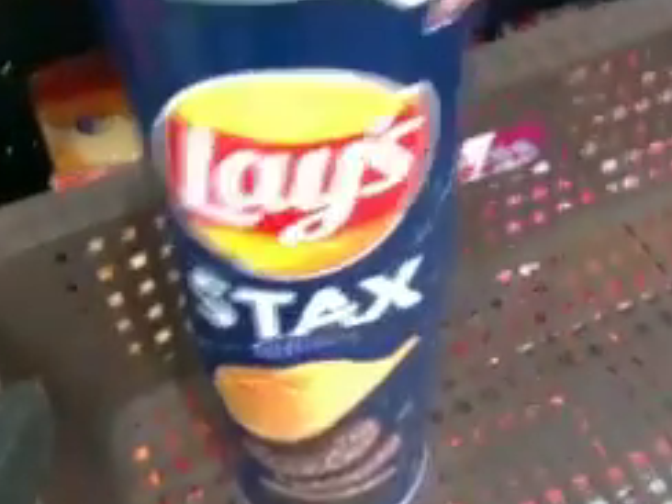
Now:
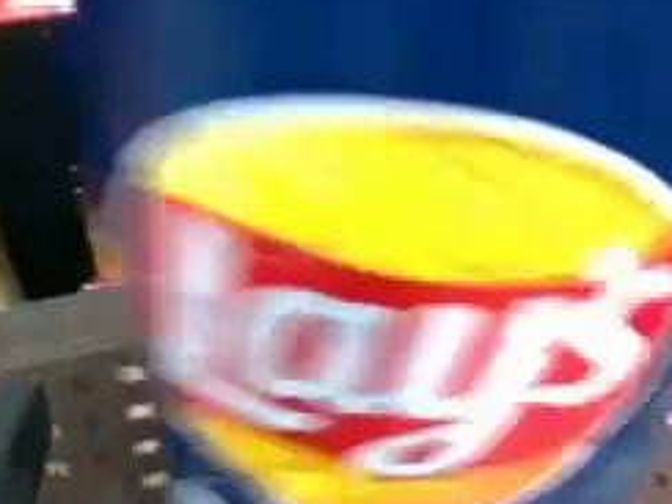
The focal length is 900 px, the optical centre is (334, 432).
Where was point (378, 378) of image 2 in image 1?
[286, 192]
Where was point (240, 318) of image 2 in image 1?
[221, 167]
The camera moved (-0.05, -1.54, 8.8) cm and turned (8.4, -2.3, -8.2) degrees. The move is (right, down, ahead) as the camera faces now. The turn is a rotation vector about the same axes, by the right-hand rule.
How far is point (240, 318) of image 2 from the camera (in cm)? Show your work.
In image 1: (221, 167)
Lens distortion: small
With the camera's turn undone = (221, 167) rotated by (-8.4, 2.3, 8.2) degrees = (289, 295)
Disparity in x = 289 − 240 = 49 px
Pixels from centre = 289 − 334 = -45 px
Depth = (focal length × move right − pixels from centre × move ahead) ÷ disparity = (900 × (-0.05) − (-45) × 8.8) ÷ 49 = (-45 − (-396)) ÷ 49 = 351 ÷ 49 = 7.2 cm
